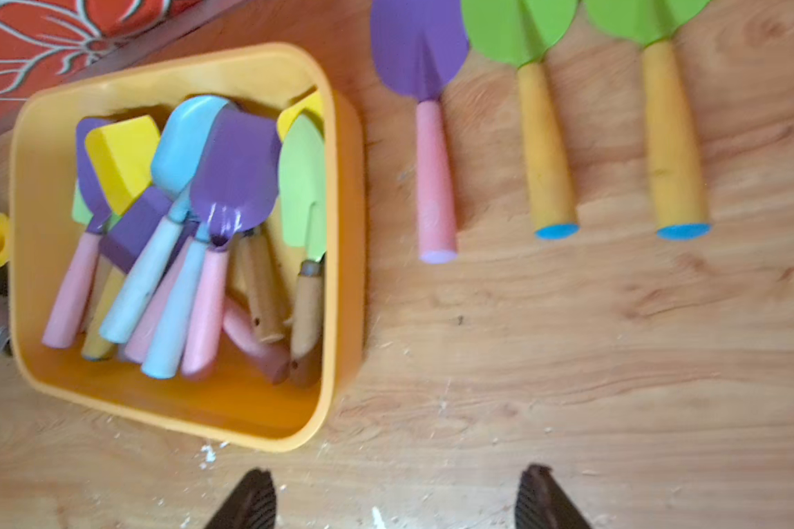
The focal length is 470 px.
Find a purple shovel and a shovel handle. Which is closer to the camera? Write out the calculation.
Purple shovel: at (418, 33), depth ≈ 33.0 cm
Shovel handle: at (671, 130), depth ≈ 24.5 cm
Compare the depths: 24.5 < 33.0
Closer: shovel handle
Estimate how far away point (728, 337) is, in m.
0.256
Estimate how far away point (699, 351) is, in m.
0.262
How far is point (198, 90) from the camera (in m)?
0.382
